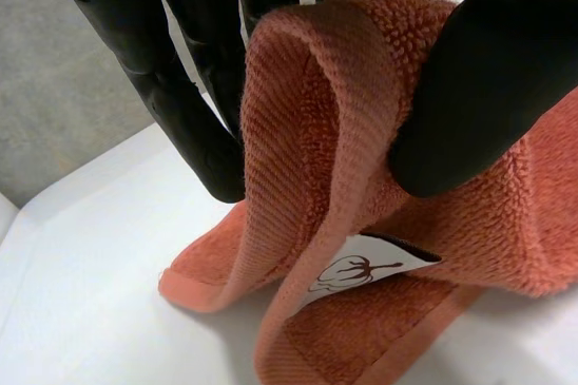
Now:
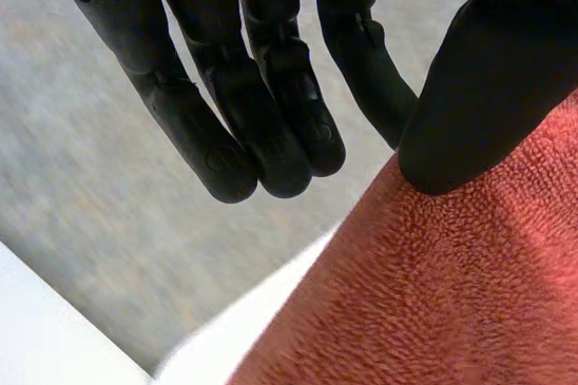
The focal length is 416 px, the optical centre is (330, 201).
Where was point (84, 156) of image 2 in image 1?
out of view
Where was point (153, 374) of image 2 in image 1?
[21, 208]
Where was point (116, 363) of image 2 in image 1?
out of view
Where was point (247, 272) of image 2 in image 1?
[124, 118]
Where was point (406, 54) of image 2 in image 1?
out of view
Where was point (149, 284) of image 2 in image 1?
[15, 116]
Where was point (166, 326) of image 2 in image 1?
[37, 164]
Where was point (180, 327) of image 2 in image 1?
[53, 167]
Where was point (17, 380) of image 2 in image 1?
out of view
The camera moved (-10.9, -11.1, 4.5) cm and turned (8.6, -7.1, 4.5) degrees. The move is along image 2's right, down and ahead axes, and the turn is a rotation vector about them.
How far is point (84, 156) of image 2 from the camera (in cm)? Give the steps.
Match in image 1: out of view, so can't triangulate
Depth ≈ 50.0 cm
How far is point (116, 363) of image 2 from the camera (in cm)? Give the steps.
Match in image 1: out of view, so can't triangulate
Depth ≈ 53.0 cm
